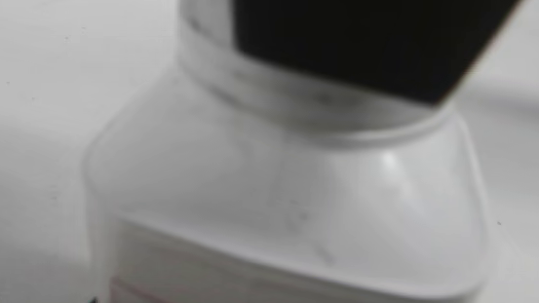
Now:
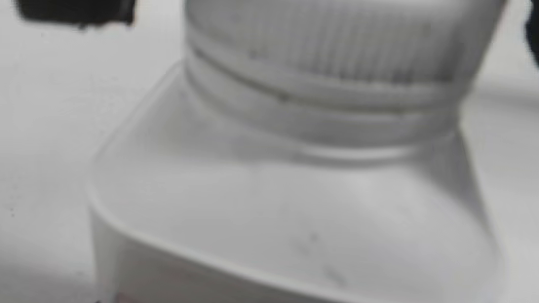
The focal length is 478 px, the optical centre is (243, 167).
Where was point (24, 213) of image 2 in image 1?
[65, 202]
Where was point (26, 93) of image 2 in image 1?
[67, 84]
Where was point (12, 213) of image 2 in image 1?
[53, 201]
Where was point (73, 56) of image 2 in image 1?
[112, 49]
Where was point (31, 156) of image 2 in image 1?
[72, 146]
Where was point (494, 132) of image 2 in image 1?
[532, 147]
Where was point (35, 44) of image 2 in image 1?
[76, 36]
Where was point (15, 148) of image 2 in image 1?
[56, 137]
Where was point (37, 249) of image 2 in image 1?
[77, 237]
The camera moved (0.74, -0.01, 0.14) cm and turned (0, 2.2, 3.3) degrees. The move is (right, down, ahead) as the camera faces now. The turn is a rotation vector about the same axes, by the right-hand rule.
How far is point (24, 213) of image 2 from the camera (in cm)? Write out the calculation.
Same point in image 1: (65, 202)
Lens distortion: small
Without the rotation = (65, 202) rotated by (0, -2.2, -3.3) degrees = (46, 213)
Shift in x = 46 − 24 = 22 px
Pixels from centre = 46 − 243 = -197 px
Depth = (focal length × move right − pixels from centre × move ahead) / shift = (478 × 0.74 − (-197) × 0.14) / 22 = (353.72 − (-27.58)) / 22 = 381.3 / 22 = 17.3 cm
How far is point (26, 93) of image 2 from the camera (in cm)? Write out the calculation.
Same point in image 1: (67, 84)
Lens distortion: small
Without the rotation = (67, 84) rotated by (0, -2.2, -3.3) degrees = (41, 94)
Shift in x = 41 − 26 = 15 px
Pixels from centre = 41 − 243 = -202 px
Depth = (focal length × move right − pixels from centre × move ahead) / shift = (478 × 0.74 − (-202) × 0.14) / 15 = (353.72 − (-28.28)) / 15 = 382 / 15 = 25.5 cm
